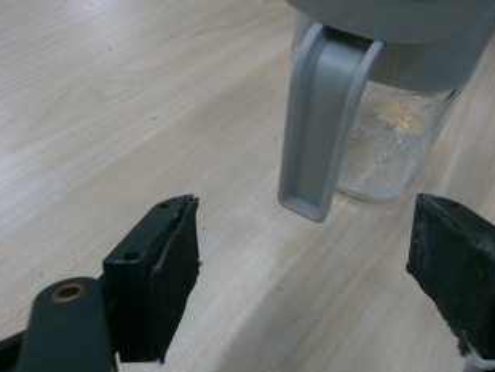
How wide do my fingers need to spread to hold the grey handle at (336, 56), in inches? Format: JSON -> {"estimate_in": 0.9}
